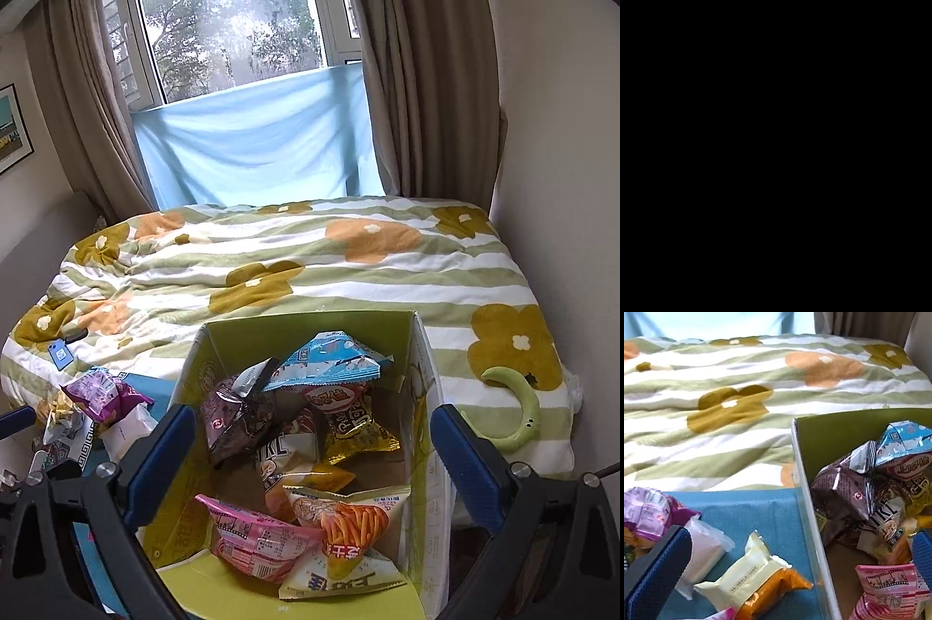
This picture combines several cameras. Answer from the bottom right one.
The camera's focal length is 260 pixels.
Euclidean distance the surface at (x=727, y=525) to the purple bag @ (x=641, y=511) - 137 millimeters
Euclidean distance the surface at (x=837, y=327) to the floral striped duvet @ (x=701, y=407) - 832 millimeters
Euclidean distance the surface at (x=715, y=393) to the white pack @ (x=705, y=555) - 677 millimeters
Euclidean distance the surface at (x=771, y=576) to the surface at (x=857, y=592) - 128 millimeters
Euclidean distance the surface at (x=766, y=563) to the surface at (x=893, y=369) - 1030 millimeters
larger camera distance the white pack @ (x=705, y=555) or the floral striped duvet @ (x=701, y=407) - the floral striped duvet
